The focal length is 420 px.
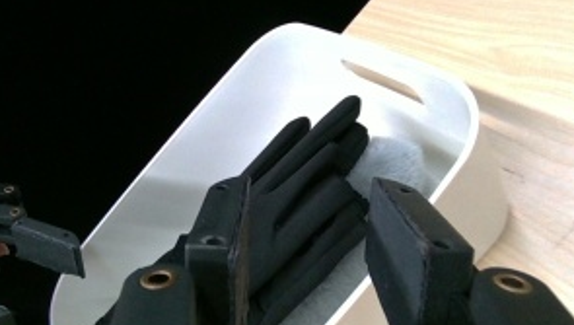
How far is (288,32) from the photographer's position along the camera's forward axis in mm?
298

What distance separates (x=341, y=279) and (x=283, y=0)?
0.84 metres

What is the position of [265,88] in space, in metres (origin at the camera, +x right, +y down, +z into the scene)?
(-0.017, -0.056, 0.324)

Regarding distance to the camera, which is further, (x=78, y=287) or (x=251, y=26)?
(x=251, y=26)

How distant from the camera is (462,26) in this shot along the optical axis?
34.0cm

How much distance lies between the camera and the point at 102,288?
0.32 metres

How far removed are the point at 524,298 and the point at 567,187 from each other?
8.04 inches

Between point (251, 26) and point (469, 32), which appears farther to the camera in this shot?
point (251, 26)

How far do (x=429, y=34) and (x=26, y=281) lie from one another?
2.944 ft

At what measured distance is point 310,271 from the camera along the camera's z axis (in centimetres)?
21.2

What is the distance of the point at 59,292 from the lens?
30.3cm

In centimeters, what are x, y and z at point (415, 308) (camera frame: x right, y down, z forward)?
(2.3, 2.7, 7.7)

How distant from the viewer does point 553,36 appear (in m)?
0.29

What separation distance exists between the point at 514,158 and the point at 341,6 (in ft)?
2.77

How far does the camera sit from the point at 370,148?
0.25 meters

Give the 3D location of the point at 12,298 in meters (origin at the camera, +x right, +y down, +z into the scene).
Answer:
(-0.579, 0.287, 0.851)

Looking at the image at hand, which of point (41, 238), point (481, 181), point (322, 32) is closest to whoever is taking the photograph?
point (481, 181)

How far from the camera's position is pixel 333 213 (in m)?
0.21

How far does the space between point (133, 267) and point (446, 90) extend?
26.6 centimetres

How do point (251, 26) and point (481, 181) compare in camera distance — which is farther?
point (251, 26)

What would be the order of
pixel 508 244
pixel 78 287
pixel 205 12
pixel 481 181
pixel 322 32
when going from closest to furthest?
pixel 481 181, pixel 508 244, pixel 322 32, pixel 78 287, pixel 205 12

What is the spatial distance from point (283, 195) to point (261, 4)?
0.81 m

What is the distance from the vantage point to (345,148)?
24.3cm
